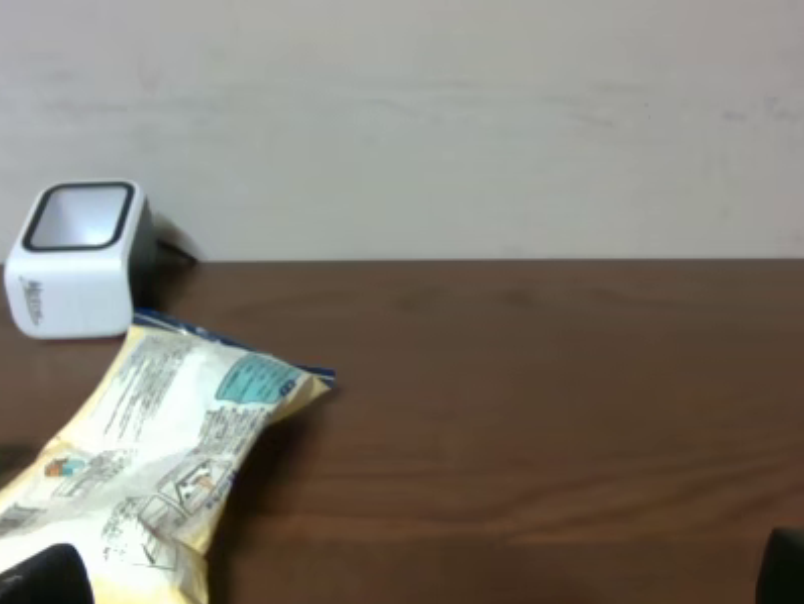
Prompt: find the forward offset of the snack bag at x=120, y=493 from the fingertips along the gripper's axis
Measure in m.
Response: 0.163

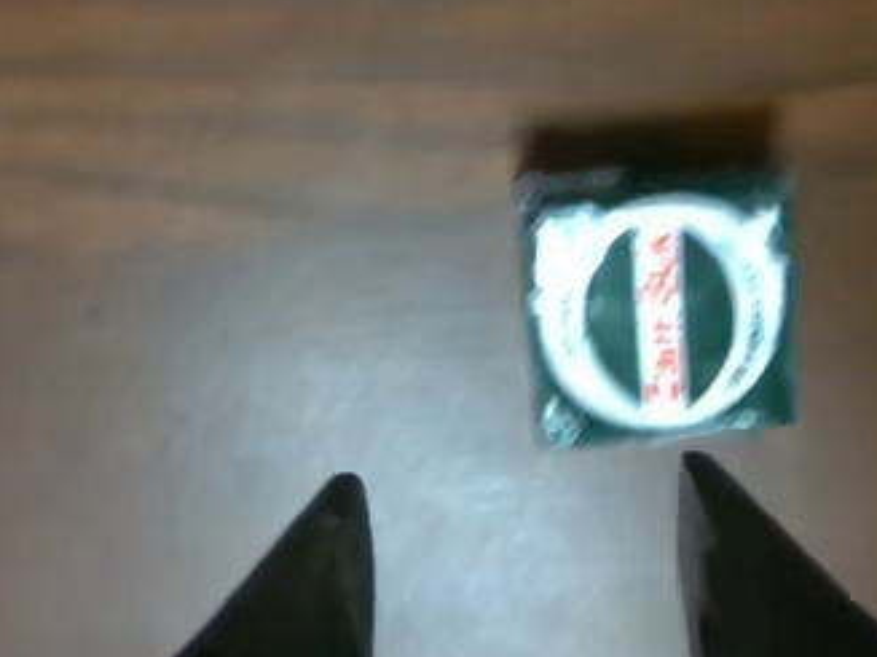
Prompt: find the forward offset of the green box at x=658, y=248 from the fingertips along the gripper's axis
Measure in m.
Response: 0.103

